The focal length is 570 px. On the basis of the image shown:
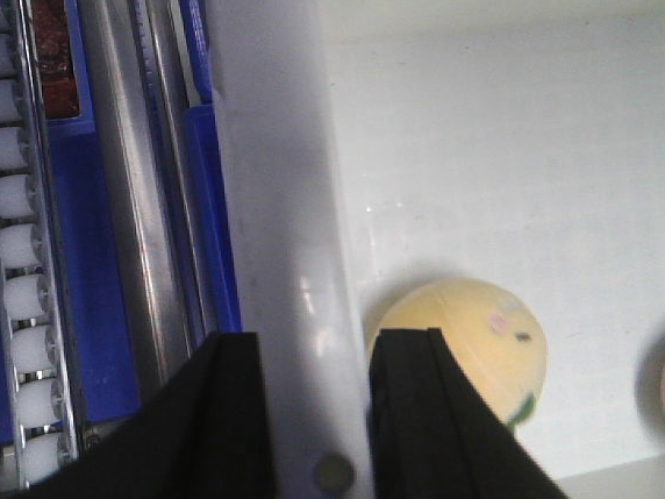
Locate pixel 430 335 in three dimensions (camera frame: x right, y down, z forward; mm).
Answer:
(18, 15, 105)

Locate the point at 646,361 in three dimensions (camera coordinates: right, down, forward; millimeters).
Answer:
(181, 64, 342)

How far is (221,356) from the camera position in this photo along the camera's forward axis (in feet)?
0.326

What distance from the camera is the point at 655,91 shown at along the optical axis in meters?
0.346

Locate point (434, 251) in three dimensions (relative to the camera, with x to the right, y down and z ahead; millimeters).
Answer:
(56, 1, 318)

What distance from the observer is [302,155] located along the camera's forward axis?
0.277ft

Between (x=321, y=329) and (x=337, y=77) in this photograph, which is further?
(x=337, y=77)

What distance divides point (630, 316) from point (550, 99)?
0.134 m

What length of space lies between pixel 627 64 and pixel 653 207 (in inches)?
3.39

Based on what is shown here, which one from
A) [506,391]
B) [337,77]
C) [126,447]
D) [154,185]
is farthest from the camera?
[154,185]

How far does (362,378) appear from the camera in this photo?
84 millimetres

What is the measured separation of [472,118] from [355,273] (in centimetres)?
11.0

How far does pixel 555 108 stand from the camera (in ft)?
1.091

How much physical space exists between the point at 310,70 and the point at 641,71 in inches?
12.90

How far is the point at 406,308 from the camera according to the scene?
26.3 centimetres

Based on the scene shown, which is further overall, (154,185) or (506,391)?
(154,185)

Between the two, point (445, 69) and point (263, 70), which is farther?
point (445, 69)

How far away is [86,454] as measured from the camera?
3.01 inches

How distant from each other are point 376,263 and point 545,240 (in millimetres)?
101

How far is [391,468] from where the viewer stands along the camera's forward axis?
0.078 meters

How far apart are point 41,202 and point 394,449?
397mm

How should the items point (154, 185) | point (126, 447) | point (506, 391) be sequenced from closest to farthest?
point (126, 447), point (506, 391), point (154, 185)

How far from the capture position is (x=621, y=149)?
1.123ft
